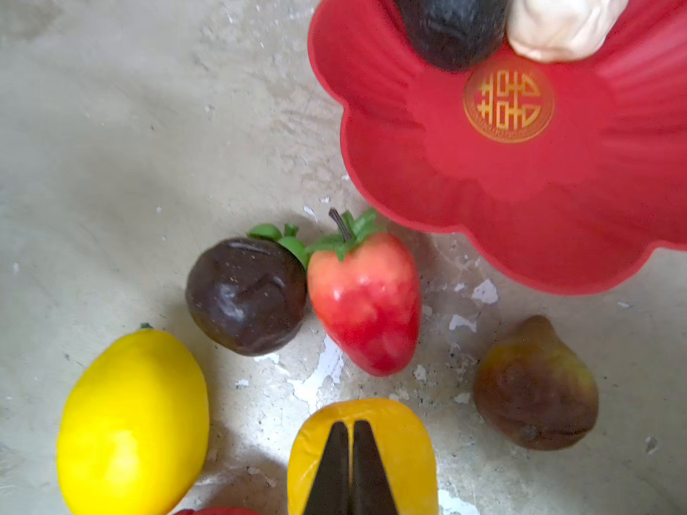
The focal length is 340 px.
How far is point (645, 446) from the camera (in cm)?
18.1
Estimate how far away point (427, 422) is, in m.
0.191
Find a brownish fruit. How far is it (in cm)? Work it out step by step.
Location: (533, 391)
Endpoints: (496, 426), (578, 358)
Span in the image = √((578 − 496)² + (426 − 358)²) = 107 px
Real span ≈ 4.8 cm
Distance from the camera = focal length × real span ÷ span in the image = 340 × 4.8 ÷ 107 = 15.3 cm
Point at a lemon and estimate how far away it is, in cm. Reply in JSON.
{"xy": [133, 434], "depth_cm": 14.7}
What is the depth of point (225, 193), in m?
0.230
